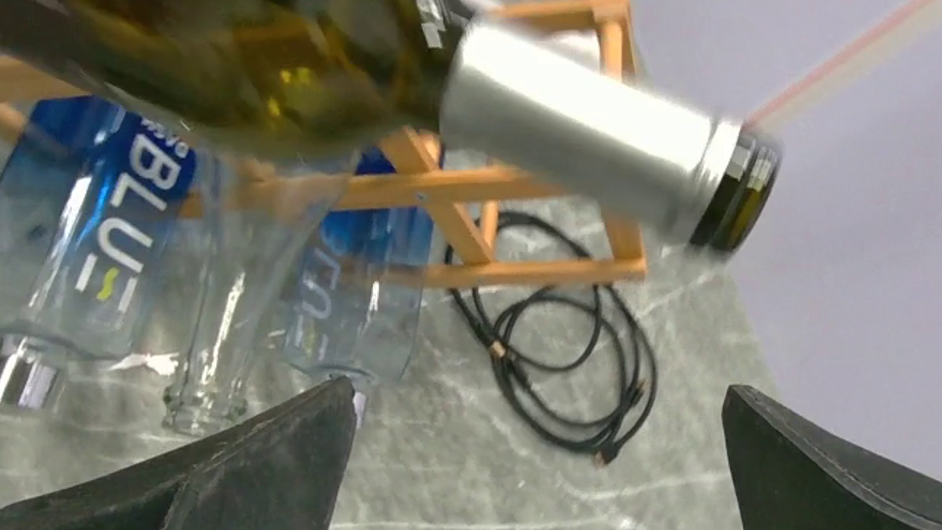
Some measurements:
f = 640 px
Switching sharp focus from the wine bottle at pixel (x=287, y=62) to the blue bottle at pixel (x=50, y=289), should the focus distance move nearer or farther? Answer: Farther.
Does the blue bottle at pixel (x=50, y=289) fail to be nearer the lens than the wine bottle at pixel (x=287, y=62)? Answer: Yes.
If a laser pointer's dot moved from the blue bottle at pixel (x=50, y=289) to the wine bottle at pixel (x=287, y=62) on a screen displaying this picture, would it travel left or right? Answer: Right.
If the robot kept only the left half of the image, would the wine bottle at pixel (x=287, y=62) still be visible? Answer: Yes.
